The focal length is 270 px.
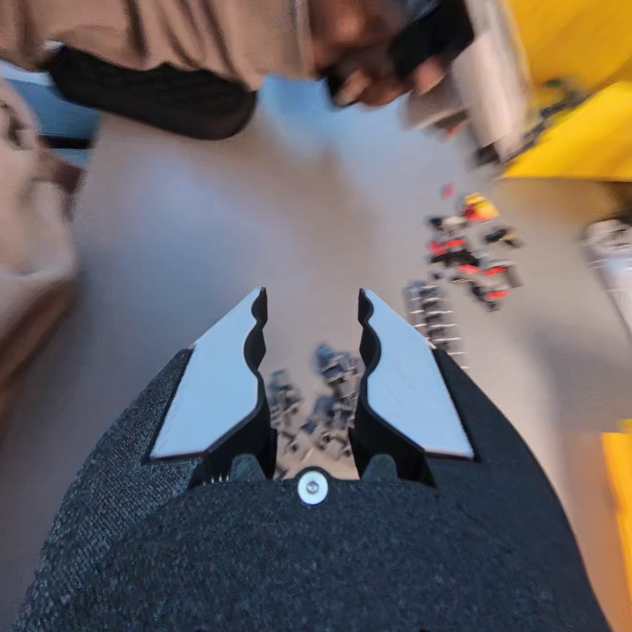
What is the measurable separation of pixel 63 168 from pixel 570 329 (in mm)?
487

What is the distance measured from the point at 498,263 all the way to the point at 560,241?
0.329 ft

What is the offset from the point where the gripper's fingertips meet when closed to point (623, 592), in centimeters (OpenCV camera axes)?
(20.9, 20.2, 2.7)

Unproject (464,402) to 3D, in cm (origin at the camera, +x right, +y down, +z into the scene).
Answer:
(4.1, 2.4, 7.3)

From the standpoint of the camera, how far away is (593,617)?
0.132ft

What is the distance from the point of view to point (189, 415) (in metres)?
0.069

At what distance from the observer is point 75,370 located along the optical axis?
0.172 m

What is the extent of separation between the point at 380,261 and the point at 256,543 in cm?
22.6

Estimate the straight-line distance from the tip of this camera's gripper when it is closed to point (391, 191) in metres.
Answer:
0.183

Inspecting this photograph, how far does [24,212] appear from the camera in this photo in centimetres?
17.9

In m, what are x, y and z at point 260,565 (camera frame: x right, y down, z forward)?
(-0.009, 0.040, 0.042)

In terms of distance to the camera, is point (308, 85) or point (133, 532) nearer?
point (133, 532)

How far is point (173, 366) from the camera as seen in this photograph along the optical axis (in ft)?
0.278

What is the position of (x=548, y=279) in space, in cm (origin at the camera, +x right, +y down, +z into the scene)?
(23.5, -3.7, 26.8)

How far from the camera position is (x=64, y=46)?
9.19 inches

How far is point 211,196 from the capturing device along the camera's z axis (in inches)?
9.19

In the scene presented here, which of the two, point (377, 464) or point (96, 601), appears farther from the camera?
point (377, 464)

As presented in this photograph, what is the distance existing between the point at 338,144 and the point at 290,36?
0.327ft

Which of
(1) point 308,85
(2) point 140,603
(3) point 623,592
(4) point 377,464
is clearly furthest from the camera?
(1) point 308,85

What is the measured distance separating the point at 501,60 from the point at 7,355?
1.063 feet

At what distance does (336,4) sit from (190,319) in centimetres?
23.2

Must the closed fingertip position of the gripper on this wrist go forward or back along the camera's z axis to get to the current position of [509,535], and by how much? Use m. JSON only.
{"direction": "back", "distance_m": 0.104}

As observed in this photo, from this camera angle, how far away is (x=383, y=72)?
19.5cm

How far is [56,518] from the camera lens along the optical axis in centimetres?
14.4

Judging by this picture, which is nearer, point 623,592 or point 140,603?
point 140,603

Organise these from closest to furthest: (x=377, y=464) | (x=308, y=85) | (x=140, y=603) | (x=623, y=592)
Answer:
(x=140, y=603) < (x=377, y=464) < (x=623, y=592) < (x=308, y=85)

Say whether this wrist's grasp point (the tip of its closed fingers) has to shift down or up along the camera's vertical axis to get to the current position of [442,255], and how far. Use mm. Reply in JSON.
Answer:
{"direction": "up", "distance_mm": 43}
